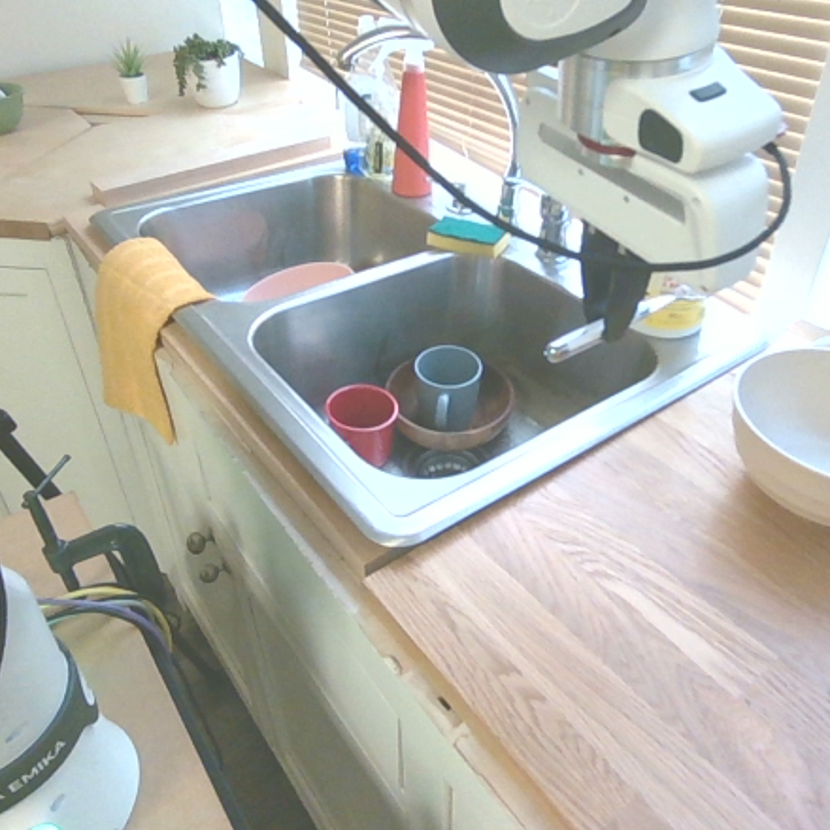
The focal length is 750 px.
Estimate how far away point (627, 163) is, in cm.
44.5
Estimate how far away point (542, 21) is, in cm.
33.1
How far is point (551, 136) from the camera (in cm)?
50.4
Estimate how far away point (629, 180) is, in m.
0.45
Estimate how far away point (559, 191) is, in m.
0.52
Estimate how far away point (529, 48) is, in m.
0.34
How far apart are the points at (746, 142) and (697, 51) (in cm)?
5.5
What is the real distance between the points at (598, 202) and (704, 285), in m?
0.10
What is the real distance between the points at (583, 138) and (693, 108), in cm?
8.2
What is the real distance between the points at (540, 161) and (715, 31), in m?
0.16
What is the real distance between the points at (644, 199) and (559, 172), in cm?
8.5
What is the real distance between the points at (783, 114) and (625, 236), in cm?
11.6
